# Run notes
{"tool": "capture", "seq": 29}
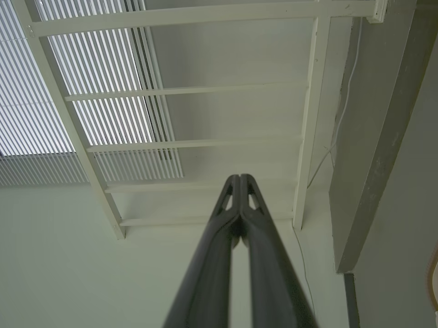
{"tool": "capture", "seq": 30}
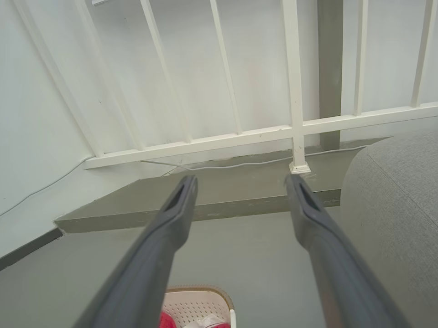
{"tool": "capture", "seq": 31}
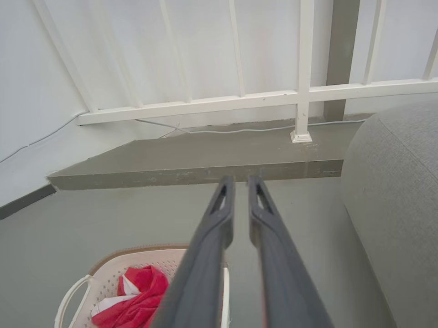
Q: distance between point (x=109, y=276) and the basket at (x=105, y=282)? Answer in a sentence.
As the crow flies, point (x=109, y=276) to the basket at (x=105, y=282) is 1.3 cm.

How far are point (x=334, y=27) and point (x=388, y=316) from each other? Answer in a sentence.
Point (x=334, y=27) and point (x=388, y=316) sit about 89.7 cm from each other.

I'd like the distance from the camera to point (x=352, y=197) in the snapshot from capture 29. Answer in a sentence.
In camera coordinates, point (x=352, y=197) in the snapshot from capture 29 has a depth of 80.6 cm.

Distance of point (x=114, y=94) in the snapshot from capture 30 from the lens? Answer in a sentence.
Point (x=114, y=94) in the snapshot from capture 30 appears at a camera distance of 78.2 cm.

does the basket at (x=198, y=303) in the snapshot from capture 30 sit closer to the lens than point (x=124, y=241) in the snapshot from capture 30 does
Yes.

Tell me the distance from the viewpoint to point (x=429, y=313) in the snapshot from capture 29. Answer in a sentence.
The image puts point (x=429, y=313) in the snapshot from capture 29 at a depth of 53.9 cm.

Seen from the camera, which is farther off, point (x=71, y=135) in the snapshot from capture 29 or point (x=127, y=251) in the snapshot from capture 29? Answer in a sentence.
Between point (x=71, y=135) in the snapshot from capture 29 and point (x=127, y=251) in the snapshot from capture 29, the greater distance from the camera belongs to point (x=127, y=251) in the snapshot from capture 29.

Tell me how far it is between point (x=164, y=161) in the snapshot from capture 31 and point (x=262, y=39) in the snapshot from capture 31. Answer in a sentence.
Going straight from point (x=164, y=161) in the snapshot from capture 31 to point (x=262, y=39) in the snapshot from capture 31 covers 61.3 cm.

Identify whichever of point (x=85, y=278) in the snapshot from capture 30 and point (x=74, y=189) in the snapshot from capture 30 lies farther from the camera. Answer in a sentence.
Of point (x=85, y=278) in the snapshot from capture 30 and point (x=74, y=189) in the snapshot from capture 30, the one with the larger depth is point (x=74, y=189) in the snapshot from capture 30.

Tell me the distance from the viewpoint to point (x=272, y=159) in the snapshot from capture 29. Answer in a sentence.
The image puts point (x=272, y=159) in the snapshot from capture 29 at a depth of 110.0 cm.

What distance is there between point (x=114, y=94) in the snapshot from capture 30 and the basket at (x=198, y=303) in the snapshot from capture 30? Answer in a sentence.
The distance separating point (x=114, y=94) in the snapshot from capture 30 and the basket at (x=198, y=303) in the snapshot from capture 30 is roughly 69.3 cm.

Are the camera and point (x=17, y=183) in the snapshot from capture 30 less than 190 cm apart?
Yes.

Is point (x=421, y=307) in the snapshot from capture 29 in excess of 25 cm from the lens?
Yes.

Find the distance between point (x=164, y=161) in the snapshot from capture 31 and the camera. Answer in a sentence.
The camera sees point (x=164, y=161) in the snapshot from capture 31 at a depth of 87.0 cm.

